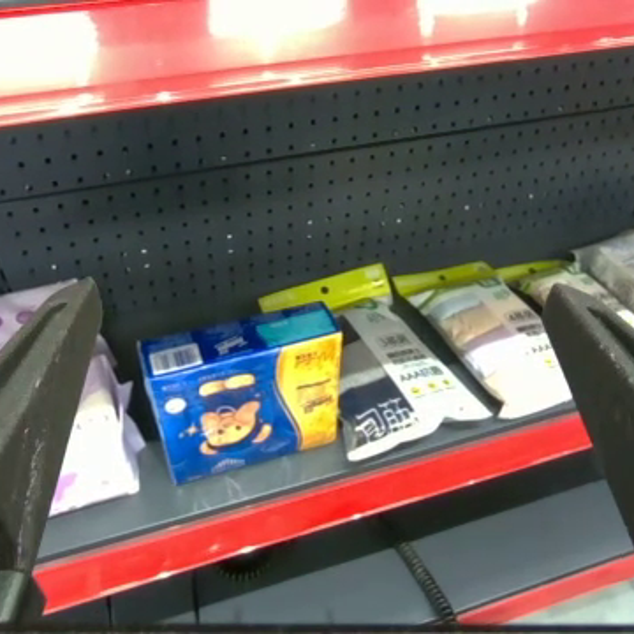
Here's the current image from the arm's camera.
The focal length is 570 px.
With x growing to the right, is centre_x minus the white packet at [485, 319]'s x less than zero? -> Yes.
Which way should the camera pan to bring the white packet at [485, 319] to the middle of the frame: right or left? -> Right.
